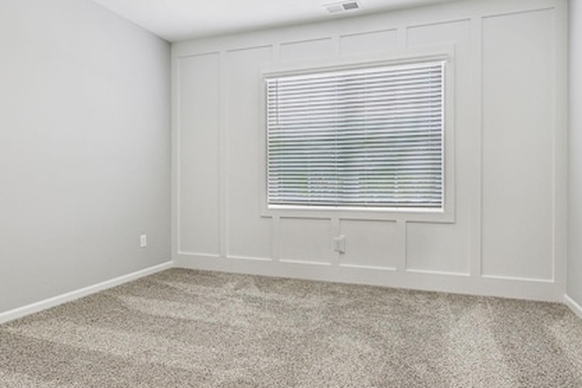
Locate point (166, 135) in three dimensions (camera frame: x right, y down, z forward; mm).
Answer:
(-1362, -643, 4478)

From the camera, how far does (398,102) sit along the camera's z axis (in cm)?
378

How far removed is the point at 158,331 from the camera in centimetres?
271

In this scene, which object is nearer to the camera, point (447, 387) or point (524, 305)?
point (447, 387)

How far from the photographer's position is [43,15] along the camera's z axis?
306cm

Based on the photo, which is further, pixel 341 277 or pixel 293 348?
pixel 341 277

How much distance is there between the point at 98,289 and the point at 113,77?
75.6 inches

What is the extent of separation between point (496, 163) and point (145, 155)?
3.27 metres

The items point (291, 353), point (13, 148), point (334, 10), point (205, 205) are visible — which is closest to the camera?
point (291, 353)

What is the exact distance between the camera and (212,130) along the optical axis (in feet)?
14.4

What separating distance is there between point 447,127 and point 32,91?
3320 mm

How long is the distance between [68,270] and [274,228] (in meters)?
1.87

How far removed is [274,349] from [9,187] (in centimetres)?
213

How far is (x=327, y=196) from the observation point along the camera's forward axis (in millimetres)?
4077

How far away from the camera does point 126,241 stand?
3.97 metres

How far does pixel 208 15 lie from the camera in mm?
3823

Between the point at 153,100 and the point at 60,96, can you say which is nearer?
the point at 60,96

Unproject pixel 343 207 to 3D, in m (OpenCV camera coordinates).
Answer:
(0.50, 0.13, 4.00)

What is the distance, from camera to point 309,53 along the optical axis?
13.2 ft

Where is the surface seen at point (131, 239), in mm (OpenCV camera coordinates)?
(-1560, 444, 4035)

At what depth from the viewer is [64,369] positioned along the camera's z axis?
2.14 meters

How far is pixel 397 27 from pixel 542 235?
7.04 feet

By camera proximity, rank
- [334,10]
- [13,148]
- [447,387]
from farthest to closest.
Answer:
[334,10], [13,148], [447,387]
